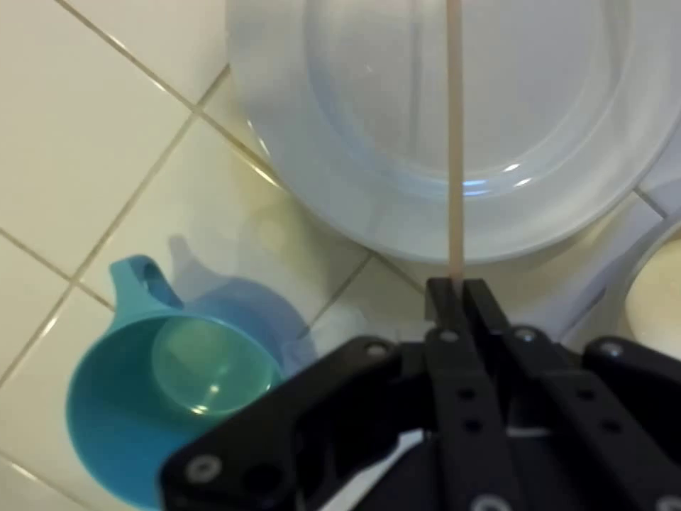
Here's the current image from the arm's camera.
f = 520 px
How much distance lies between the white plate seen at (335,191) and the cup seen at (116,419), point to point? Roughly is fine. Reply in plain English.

Estimated: 15 centimetres.

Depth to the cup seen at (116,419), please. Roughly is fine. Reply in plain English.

Roughly 25 centimetres.

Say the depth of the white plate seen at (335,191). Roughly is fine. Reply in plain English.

It's 25 centimetres away.

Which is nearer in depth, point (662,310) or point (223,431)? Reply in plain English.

Point (223,431), it seems.

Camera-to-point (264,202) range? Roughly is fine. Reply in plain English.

Depth: 27 centimetres.

